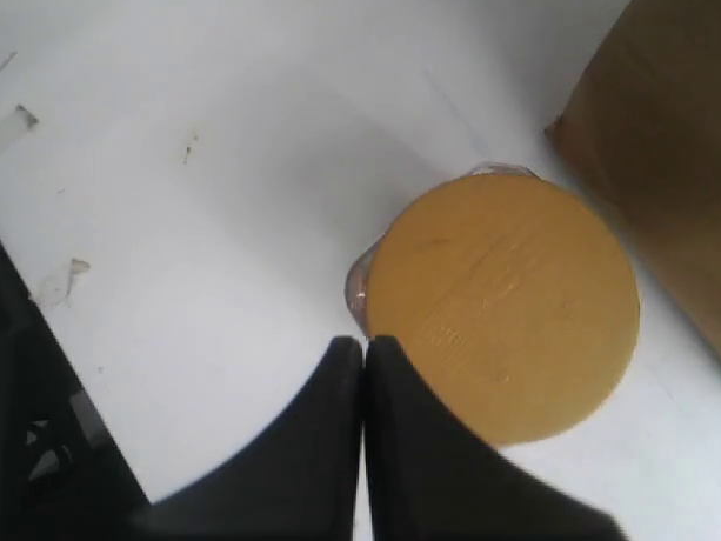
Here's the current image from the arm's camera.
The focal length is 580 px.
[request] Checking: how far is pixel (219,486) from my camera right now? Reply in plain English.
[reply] The distance from the camera to pixel (219,486) is 6.4 cm.
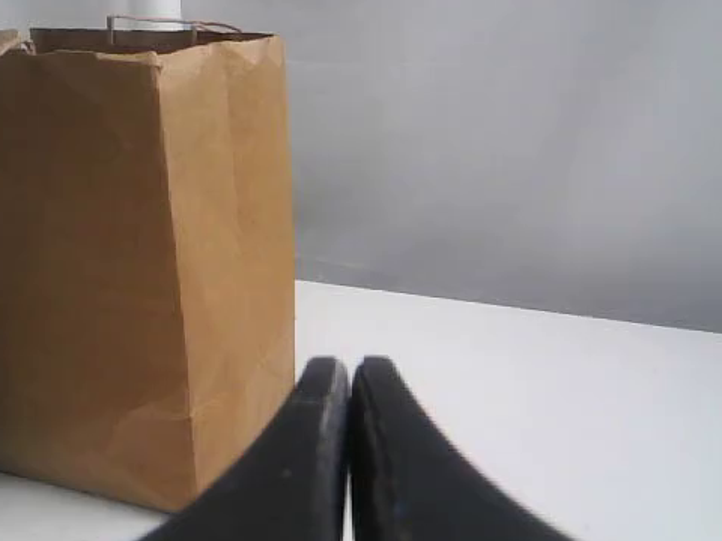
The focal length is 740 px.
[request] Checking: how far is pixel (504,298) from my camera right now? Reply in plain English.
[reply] The distance from the camera to pixel (504,298) is 81.5 cm.
